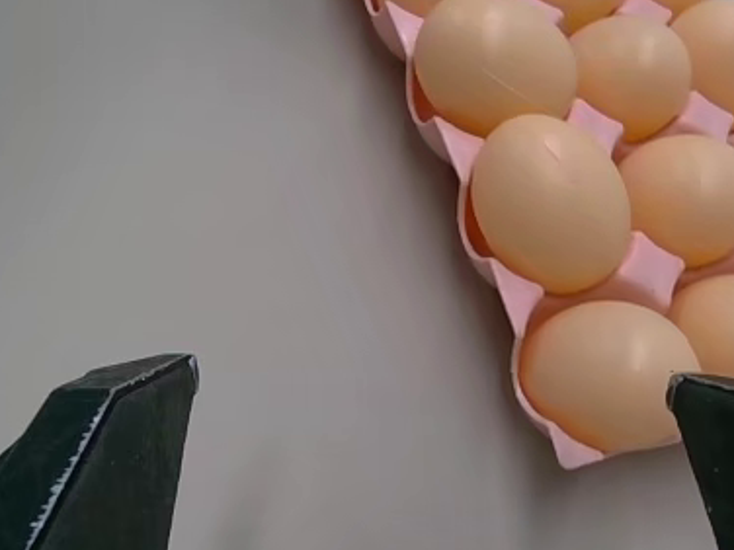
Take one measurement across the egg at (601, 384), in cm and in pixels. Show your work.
Real size ≈ 3.7 cm
Edges: (583, 441), (628, 304)
Size in pixels = sqrt((628 - 583)^2 + (441 - 304)^2) = 144 px
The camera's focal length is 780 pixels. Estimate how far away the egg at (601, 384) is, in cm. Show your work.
Distance from the camera = focal length * real size / size in pixels = 780 * 3.7 / 144 = 20.0 cm
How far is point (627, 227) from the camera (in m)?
0.206
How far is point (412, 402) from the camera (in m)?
0.213
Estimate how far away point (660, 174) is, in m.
0.218
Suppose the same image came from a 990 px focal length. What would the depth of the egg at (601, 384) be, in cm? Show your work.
Distance from the camera = focal length * real size / size in pixels = 990 * 3.7 / 144 = 25.4 cm
